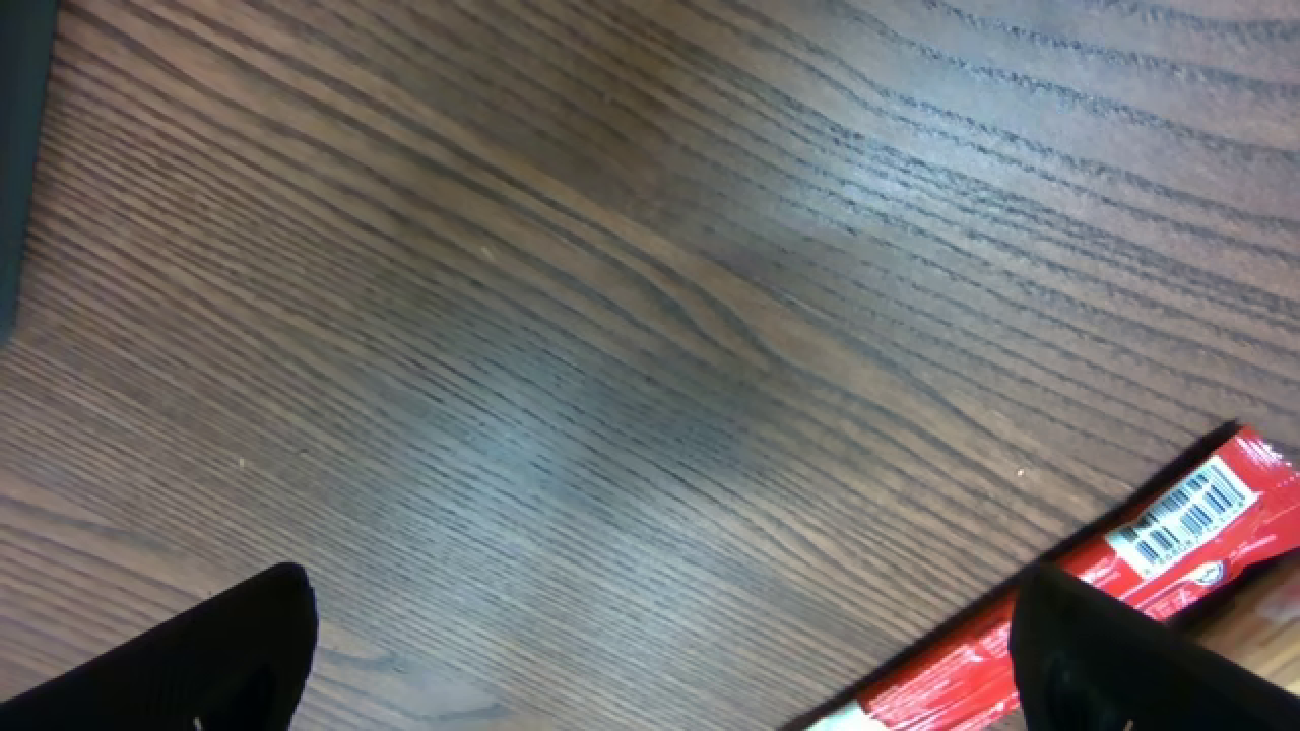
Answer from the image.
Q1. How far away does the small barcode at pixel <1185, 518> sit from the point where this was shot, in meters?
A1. 0.17 meters

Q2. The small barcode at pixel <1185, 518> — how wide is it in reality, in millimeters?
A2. 15 millimeters

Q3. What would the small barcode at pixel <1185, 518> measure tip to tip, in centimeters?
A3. 3 centimeters

